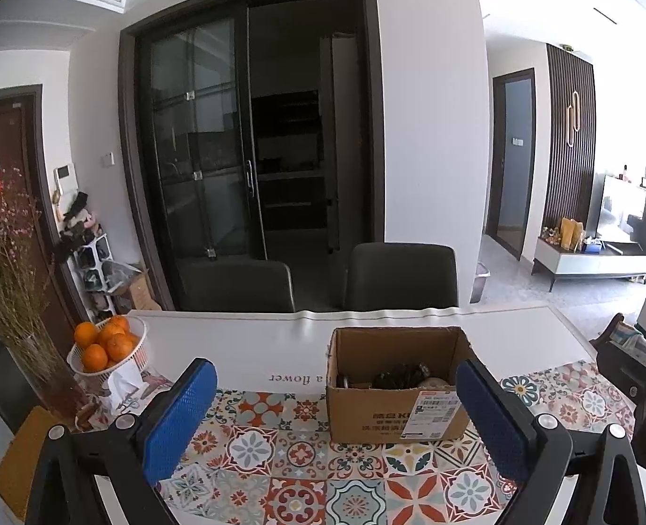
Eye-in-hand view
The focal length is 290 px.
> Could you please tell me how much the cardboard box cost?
Sorry, the photo can't tell me that.
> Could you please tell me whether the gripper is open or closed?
The gripper is open.
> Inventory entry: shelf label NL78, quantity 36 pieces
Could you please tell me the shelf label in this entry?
It is NL78.
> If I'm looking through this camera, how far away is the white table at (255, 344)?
0.71m
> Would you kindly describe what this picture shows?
Two dark gripper arms with blue pads reach over a white table with a patterned mat, an open cardboard box and a basket of orange fruit, with chairs, a glass-paneled sliding door and a living area behind.
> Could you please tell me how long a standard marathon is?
A standard marathon is 42.195 kilometres long.
